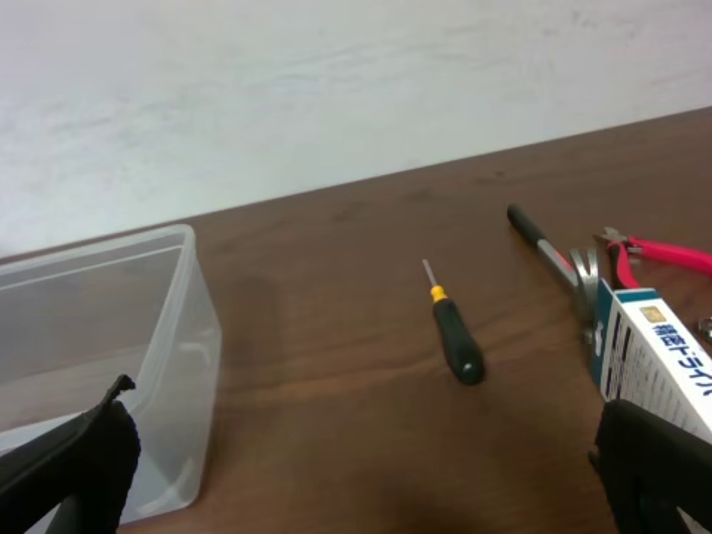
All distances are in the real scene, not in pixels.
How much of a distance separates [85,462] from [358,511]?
20.7 cm

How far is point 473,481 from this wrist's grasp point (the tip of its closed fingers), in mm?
191

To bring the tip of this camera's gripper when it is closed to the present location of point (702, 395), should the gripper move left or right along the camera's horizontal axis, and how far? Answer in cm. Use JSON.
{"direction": "right", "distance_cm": 13.7}

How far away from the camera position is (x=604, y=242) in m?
0.41

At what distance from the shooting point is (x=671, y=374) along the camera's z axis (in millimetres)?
199

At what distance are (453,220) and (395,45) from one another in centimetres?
21.1

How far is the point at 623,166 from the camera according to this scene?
518mm

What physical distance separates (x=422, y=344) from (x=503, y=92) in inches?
14.59

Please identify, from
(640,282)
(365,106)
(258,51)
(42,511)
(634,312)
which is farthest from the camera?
(365,106)

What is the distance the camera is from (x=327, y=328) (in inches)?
15.25

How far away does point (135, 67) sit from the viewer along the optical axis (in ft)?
1.72

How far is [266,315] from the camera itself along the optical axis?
41.6 cm

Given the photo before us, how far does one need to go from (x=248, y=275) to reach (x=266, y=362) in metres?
0.14

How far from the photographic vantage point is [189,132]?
567 mm

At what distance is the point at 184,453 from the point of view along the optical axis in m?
0.28

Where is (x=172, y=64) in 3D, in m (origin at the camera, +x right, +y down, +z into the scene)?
(-0.200, -0.221, 0.524)

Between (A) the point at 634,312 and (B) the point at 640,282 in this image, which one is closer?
(A) the point at 634,312

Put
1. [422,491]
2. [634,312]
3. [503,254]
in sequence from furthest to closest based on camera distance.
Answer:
[503,254], [422,491], [634,312]

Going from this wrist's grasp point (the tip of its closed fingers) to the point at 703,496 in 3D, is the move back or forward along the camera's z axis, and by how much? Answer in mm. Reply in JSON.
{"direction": "back", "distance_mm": 29}

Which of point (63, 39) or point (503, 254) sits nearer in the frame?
point (503, 254)

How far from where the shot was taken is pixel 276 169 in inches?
23.70

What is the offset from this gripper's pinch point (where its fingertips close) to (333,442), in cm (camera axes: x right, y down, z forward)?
(-1.5, 7.3, 19.9)

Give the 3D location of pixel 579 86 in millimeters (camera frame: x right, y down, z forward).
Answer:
(272, -219, 577)

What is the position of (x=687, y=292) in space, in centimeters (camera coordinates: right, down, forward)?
(24.0, 1.9, 34.2)

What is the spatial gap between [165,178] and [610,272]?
19.74 inches

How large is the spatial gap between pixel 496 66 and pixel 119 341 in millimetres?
491
